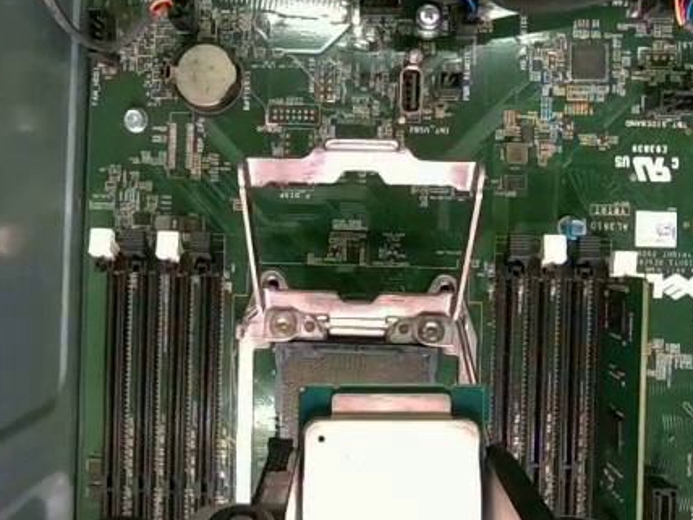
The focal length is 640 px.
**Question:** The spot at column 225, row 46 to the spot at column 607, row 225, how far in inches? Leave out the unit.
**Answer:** 5.4

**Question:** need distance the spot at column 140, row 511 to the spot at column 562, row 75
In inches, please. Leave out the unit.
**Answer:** 7.8

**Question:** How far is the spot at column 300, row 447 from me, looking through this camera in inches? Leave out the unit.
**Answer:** 6.1

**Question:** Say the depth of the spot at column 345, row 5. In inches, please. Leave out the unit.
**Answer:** 8.0

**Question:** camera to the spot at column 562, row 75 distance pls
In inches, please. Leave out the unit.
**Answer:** 8.0

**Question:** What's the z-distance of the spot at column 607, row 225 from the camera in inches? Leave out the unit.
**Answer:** 8.1

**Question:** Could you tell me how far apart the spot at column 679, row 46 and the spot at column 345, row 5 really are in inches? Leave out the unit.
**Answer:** 4.3

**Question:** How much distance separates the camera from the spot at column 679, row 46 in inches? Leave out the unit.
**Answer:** 8.0

